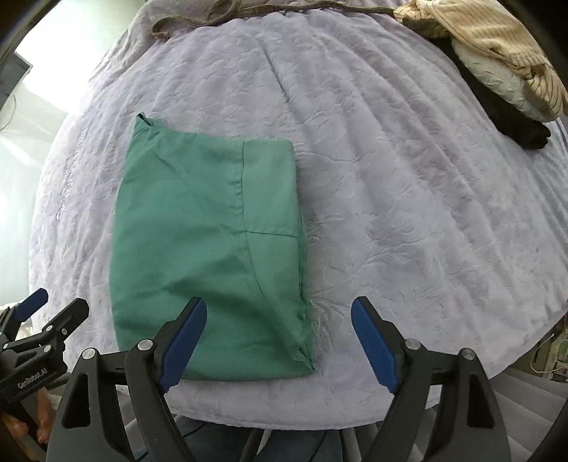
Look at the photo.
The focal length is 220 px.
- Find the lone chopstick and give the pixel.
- Not in the image.
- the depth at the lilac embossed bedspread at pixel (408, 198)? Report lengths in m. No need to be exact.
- 0.23 metres.
